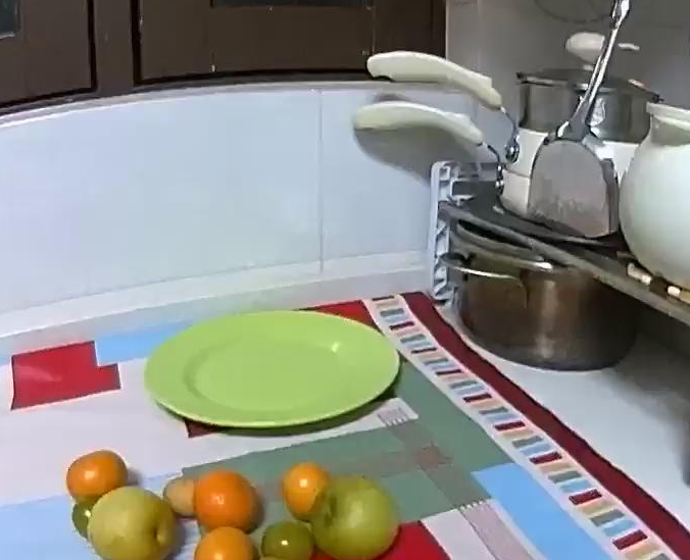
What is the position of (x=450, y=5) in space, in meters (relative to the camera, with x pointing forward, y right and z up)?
(0.707, 0.125, 0.339)

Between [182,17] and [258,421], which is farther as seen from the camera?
[182,17]

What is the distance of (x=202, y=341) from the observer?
23.15 inches

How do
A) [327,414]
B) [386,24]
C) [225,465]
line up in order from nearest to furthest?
1. [225,465]
2. [327,414]
3. [386,24]

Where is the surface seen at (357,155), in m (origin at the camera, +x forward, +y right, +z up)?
(0.664, 0.014, 0.134)

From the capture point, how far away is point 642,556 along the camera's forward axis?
0.329 m

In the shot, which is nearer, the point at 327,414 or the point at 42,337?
the point at 327,414

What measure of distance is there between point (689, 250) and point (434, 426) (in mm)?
234

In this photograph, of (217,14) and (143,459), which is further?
(217,14)

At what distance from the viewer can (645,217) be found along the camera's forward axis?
41.9 cm

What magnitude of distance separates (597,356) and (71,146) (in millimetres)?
532

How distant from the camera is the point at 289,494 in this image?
36.1 centimetres

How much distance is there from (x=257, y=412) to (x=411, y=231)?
320 mm

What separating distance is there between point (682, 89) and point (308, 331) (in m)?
0.472

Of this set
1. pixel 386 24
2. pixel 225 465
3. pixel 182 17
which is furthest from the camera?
pixel 386 24

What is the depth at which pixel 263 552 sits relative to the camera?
32.0cm

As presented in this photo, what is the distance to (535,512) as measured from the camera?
0.372 m

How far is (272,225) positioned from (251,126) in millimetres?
107

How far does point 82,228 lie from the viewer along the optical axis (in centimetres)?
57.4

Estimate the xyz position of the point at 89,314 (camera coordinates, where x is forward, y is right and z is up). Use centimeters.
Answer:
(58.8, -25.2, -2.6)

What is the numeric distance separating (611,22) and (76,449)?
57.2 cm

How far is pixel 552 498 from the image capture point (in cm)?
38.5

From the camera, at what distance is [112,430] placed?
0.465 m
